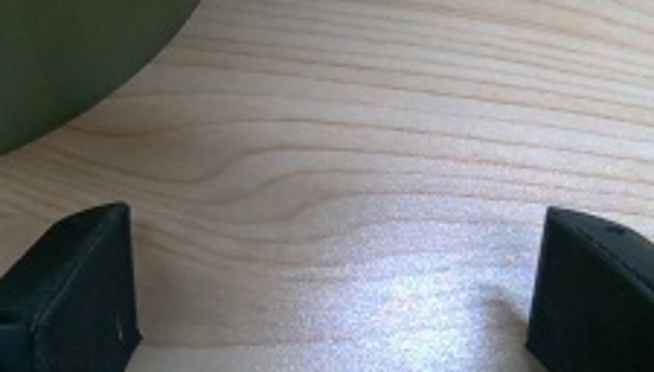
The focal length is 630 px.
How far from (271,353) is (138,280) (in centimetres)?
2.7

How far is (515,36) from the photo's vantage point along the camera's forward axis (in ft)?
0.473

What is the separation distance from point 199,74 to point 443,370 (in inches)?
3.01

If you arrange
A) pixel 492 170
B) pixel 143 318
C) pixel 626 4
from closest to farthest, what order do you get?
pixel 143 318, pixel 492 170, pixel 626 4

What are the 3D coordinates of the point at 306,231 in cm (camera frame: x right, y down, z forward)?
(-0.4, 0.8, 11.5)

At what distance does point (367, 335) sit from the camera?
10.6 cm

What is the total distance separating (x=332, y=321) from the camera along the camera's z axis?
107 mm

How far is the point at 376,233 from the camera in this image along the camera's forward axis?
0.116 m

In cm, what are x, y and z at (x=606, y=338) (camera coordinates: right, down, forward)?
(3.3, 1.8, 7.7)

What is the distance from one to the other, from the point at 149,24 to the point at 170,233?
44 millimetres

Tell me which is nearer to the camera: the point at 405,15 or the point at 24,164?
the point at 24,164

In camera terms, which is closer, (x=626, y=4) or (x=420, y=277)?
(x=420, y=277)

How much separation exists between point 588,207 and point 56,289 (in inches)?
3.81

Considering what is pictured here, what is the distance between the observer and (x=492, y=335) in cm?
10.8

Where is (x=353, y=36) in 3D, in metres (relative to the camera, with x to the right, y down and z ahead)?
(0.005, -0.033, 0.141)

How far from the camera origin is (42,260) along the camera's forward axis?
0.073m

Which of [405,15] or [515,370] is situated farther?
[405,15]

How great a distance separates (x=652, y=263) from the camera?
0.076 meters

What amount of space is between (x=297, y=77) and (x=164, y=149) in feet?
0.106

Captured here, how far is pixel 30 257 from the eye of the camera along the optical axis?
0.241 feet

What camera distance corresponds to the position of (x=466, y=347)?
0.349 feet

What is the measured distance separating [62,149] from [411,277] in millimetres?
71

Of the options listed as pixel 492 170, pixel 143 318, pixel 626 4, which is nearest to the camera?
pixel 143 318
